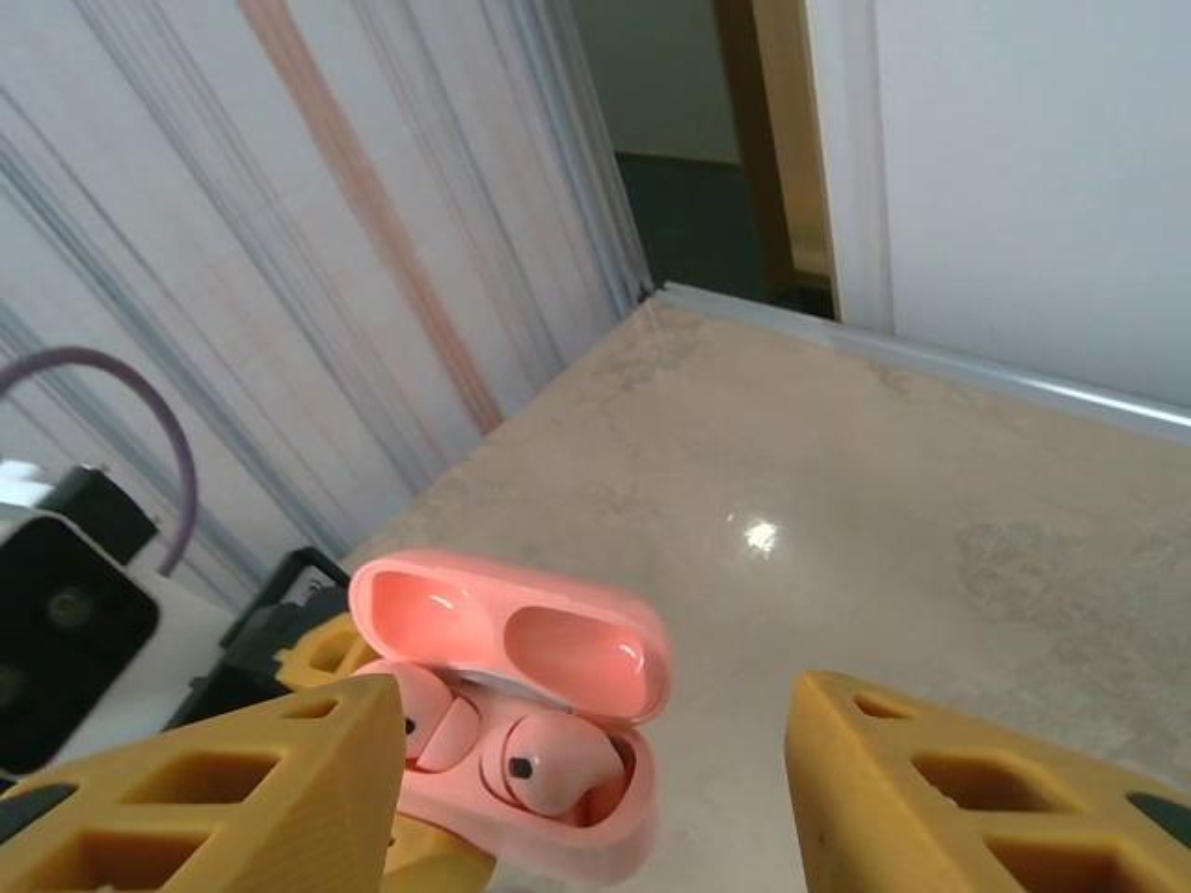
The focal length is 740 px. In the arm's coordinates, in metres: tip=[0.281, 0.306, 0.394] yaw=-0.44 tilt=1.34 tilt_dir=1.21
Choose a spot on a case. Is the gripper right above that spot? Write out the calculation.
Case: pixel (561, 839)
Going straight down, the gripper lands at: (657, 807)
Offset right in the image ≈ -0.014 m
Offset up in the image ≈ -0.005 m
Image right, in the arm's axes = (cos(yaw), sin(yaw)) = (cos(-0.44), sin(-0.44)) = (0.905, -0.426)
Image up, in the arm's axes = (-sin(yaw), cos(yaw)) = (0.426, 0.905)
Move = offset right × image right + offset up × image up = -0.014 × (0.905, -0.426) + (-0.005) × (0.426, 0.905) = (-0.015, 0.001) m
Goal = tip + move = (0.281, 0.306) + (-0.015, 0.001) = (0.266, 0.307) m
Length of the move = √((-0.015)² + 0.001²) = 0.015 m
Lined up (within 0.02 m)? 0.015 < 0.02, so yes
